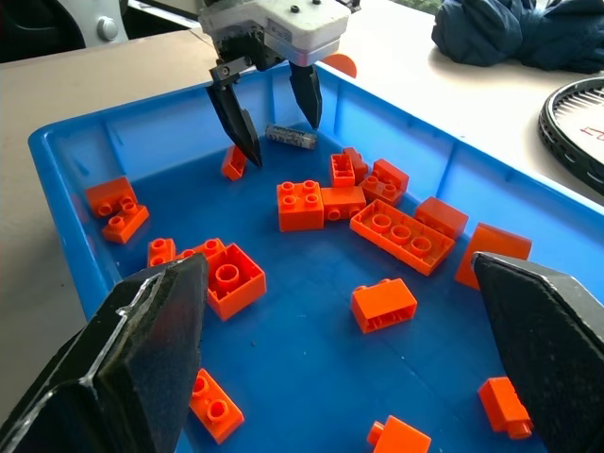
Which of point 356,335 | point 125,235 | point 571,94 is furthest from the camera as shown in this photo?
point 571,94

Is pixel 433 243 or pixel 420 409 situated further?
pixel 433 243

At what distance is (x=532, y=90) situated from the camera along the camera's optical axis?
0.444m

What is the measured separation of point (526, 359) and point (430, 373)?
12.2 cm

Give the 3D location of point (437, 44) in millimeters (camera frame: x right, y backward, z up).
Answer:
(195, -514, 254)

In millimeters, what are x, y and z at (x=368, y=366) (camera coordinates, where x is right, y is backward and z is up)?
(36, -189, -70)

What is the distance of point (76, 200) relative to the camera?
220 mm

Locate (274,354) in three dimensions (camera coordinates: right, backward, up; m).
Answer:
(-0.011, -0.193, -0.065)

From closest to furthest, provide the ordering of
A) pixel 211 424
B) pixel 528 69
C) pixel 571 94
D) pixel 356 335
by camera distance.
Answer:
pixel 211 424, pixel 356 335, pixel 571 94, pixel 528 69

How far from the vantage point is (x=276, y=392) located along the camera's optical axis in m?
0.179

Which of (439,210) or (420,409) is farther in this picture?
(439,210)

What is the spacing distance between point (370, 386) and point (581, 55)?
524 millimetres

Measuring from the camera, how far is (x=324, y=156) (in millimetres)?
318

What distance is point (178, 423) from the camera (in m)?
0.074

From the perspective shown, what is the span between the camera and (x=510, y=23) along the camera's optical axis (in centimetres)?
46.4

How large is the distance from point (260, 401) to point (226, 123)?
0.631ft

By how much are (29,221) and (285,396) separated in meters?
0.223

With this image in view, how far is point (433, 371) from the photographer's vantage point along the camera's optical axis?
7.35 inches

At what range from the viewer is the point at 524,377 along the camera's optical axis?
0.246 feet

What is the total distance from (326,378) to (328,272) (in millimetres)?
67

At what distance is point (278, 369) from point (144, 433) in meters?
0.133

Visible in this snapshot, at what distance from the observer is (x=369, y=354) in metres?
0.193
